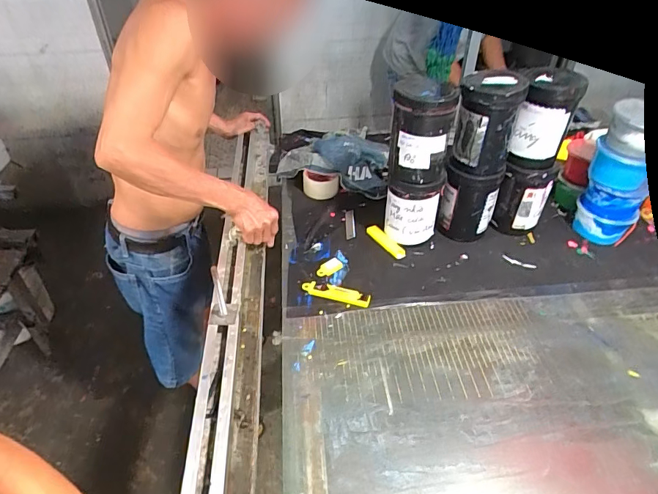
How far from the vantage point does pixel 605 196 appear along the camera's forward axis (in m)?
0.93

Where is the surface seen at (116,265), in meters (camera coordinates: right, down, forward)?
(-0.493, 0.043, 1.013)

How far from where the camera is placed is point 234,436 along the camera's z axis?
1.992 ft

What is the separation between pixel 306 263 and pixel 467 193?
36.7cm

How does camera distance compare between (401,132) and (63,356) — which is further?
(63,356)

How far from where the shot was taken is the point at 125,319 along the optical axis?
1850 mm

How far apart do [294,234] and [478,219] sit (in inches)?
15.74

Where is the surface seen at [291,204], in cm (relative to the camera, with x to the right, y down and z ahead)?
(-9.0, -10.1, 104.2)

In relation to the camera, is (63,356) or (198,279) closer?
(198,279)

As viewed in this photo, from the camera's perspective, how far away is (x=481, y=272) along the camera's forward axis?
2.874ft

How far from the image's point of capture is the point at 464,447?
1.979 feet

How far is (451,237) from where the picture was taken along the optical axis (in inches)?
38.81

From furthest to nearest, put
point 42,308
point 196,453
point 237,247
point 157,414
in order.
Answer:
point 42,308
point 157,414
point 237,247
point 196,453

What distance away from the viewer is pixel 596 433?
2.042 feet

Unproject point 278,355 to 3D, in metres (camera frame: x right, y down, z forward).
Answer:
(-0.197, 0.418, 1.687)

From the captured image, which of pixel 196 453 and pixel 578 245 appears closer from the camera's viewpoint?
pixel 196 453

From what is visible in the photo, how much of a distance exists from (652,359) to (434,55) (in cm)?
115.2

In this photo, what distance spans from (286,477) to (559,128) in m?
0.82

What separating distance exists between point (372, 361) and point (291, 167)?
61.7 centimetres

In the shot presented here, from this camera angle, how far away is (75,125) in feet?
7.08

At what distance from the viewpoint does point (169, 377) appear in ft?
3.88

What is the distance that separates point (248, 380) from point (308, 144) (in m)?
0.77

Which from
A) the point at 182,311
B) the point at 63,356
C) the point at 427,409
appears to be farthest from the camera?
the point at 63,356
